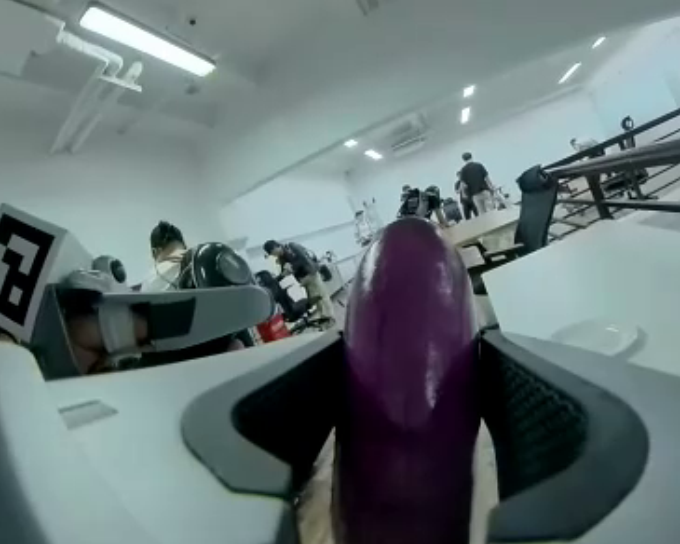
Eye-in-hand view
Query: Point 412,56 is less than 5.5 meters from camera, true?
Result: Yes
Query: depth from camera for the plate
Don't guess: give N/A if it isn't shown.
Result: Approx. 0.42 meters
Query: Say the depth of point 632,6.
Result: Approx. 1.08 meters
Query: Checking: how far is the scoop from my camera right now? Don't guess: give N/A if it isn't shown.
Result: N/A
